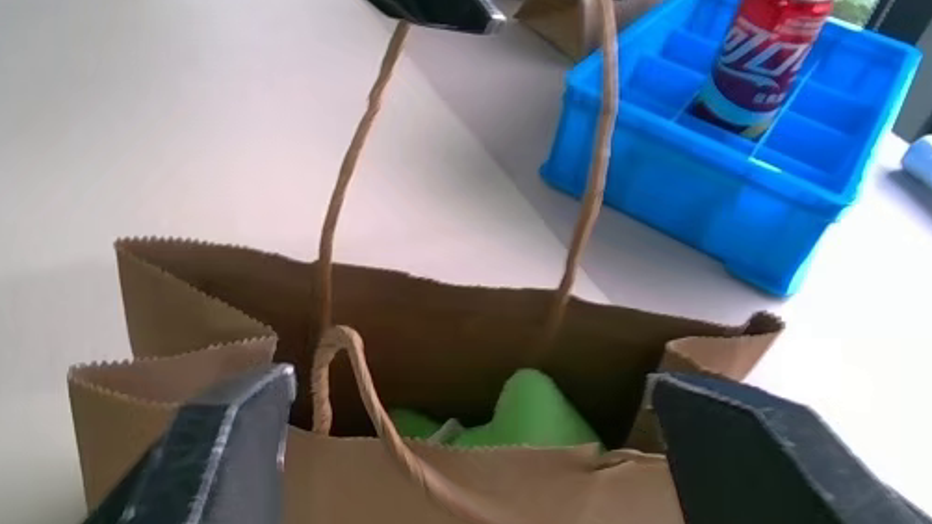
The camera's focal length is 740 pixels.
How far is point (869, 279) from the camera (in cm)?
50.7
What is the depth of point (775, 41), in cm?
52.3
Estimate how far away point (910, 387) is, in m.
0.447
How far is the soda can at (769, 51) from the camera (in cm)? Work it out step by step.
True size ≈ 5.9 cm
Opposite edges: (728, 33), (800, 65)
Size in the image = √((800 - 728)² + (65 - 33)²) = 79 px
Depth = focal length × true size / size in the image = 740 × 5.9 / 79 = 55.3 cm
